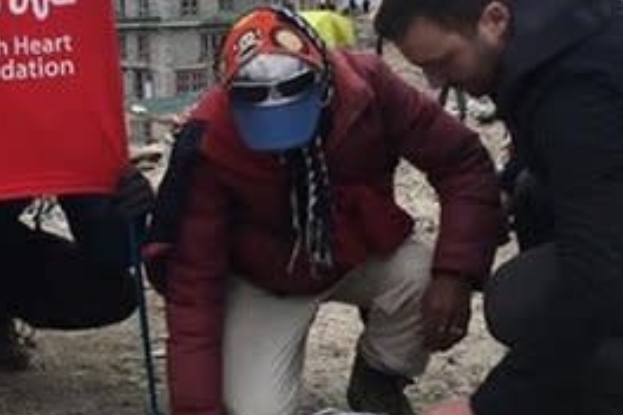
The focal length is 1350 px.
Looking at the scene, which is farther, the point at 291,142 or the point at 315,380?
the point at 315,380

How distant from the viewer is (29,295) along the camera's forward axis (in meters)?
4.88

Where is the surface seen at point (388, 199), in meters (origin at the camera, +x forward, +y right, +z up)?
(4.25, 0.24, 0.03)

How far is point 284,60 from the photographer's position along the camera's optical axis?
143 inches

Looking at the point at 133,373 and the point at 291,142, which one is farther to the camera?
the point at 133,373

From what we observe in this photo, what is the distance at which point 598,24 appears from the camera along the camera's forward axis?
3.44 meters

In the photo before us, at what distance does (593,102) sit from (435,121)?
2.78ft

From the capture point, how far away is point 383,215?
421cm

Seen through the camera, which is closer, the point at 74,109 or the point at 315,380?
the point at 74,109

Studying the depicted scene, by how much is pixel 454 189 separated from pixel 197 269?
0.80 m

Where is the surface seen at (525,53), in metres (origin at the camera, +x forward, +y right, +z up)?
(3.37, 0.52, 0.38)

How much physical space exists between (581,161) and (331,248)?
1027mm

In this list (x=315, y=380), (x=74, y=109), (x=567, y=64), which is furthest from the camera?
(x=315, y=380)

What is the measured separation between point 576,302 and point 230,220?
3.74ft

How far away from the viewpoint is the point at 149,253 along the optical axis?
4119 mm

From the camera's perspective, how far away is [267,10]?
149 inches

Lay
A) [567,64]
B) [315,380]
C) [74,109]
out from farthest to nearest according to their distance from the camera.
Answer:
[315,380], [74,109], [567,64]

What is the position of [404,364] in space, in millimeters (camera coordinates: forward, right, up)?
(4380, 290, -493)

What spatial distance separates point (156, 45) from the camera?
25.2m

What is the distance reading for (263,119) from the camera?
12.0 feet

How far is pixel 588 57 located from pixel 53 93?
5.43ft

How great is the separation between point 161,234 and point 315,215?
18.8 inches

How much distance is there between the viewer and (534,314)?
357cm
